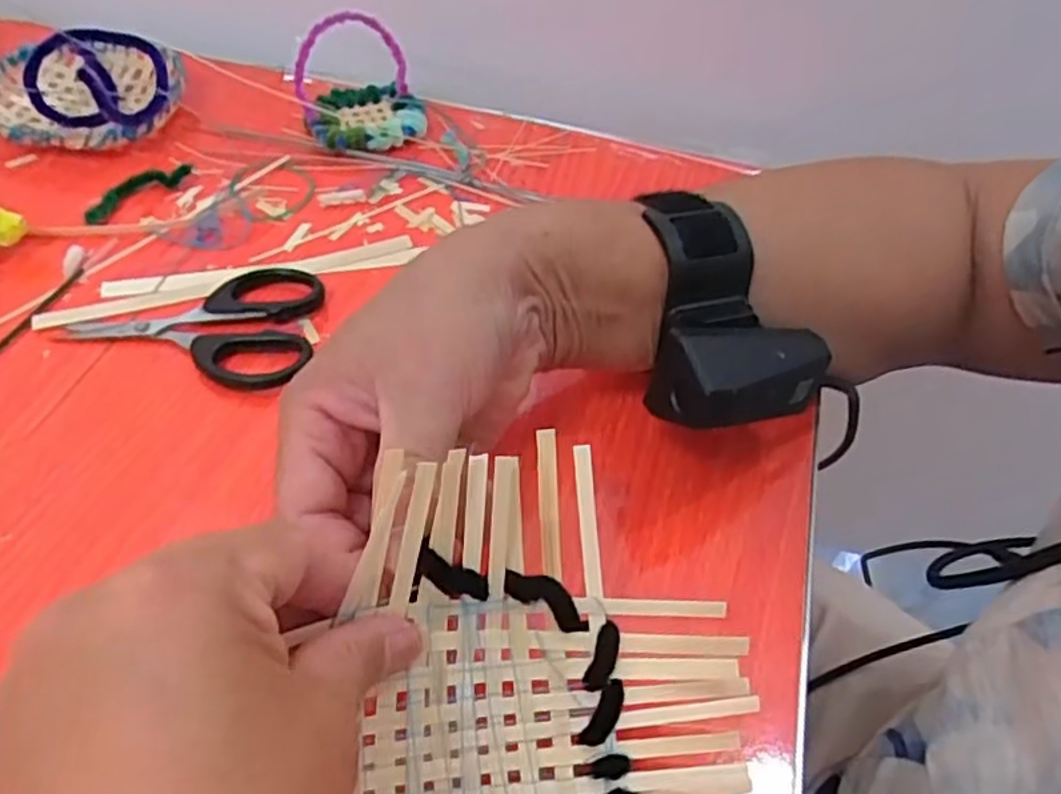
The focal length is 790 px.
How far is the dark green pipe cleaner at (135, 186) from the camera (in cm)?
41.3
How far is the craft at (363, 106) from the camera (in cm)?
44.7
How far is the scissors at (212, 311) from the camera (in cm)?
35.1
